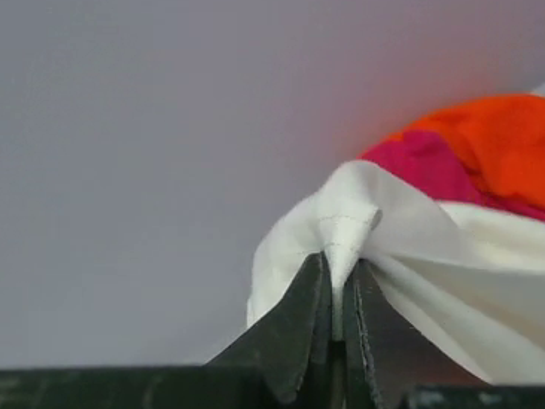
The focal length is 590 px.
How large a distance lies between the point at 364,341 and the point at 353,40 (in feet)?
1.335

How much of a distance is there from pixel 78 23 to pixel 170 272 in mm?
242

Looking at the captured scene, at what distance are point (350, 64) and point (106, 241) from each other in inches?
10.14

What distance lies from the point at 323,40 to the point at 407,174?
0.126 m

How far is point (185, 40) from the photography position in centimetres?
43.4

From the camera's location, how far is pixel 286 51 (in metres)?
0.456

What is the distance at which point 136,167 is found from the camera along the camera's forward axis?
1.601 ft

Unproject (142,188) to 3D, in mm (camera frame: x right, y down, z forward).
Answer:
(-106, -14, 501)

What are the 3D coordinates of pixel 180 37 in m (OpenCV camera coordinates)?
(-0.065, -0.121, 0.433)

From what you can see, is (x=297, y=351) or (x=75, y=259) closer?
(x=297, y=351)

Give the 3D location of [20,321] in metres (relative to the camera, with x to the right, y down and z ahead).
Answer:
(-0.226, 0.106, 0.557)

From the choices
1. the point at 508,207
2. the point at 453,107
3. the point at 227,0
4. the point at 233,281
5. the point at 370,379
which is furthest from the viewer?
the point at 233,281

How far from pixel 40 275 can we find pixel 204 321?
0.536ft

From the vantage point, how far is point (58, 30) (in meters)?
0.413

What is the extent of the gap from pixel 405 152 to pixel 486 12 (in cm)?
13.6

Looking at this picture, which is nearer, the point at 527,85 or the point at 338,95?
the point at 338,95

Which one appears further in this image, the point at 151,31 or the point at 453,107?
the point at 453,107

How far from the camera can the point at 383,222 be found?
0.152 meters

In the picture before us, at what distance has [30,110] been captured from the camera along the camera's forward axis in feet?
1.449

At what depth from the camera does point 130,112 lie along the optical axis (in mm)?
459

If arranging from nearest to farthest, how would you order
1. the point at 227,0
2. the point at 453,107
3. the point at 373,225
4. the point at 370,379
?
the point at 370,379 → the point at 373,225 → the point at 227,0 → the point at 453,107

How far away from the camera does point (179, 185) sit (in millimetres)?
507

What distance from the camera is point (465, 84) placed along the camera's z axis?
0.511 metres
